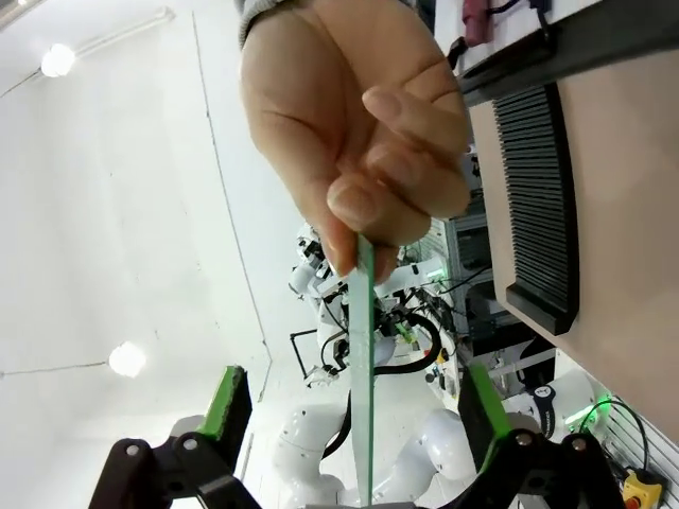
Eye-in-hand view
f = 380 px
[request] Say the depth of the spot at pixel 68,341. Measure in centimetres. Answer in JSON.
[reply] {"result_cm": 474}
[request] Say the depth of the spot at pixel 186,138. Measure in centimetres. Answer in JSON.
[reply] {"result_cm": 459}
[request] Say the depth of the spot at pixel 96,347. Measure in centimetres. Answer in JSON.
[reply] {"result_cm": 496}
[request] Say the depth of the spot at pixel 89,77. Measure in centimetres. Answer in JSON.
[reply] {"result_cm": 415}
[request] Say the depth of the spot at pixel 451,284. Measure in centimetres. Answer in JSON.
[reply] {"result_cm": 175}
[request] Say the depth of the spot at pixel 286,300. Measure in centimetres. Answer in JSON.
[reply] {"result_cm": 531}
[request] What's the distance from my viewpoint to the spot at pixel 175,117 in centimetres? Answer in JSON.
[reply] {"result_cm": 451}
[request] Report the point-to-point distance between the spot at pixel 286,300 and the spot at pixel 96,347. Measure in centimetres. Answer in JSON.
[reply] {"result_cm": 313}
